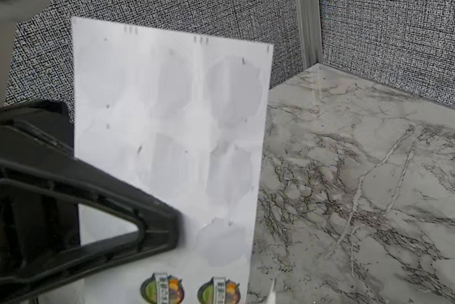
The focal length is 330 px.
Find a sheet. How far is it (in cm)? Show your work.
Pixel: (171, 150)
Edges: (95, 167), (258, 184)
Size in pixels = √((258 - 95)² + (184 - 167)²) = 164 px
True size ≈ 6.4 cm
Depth = focal length · true size / size in pixels = 330 · 6.4 / 164 = 12.9 cm
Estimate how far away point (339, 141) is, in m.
0.624
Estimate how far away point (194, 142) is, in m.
0.124
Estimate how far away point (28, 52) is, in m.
0.579
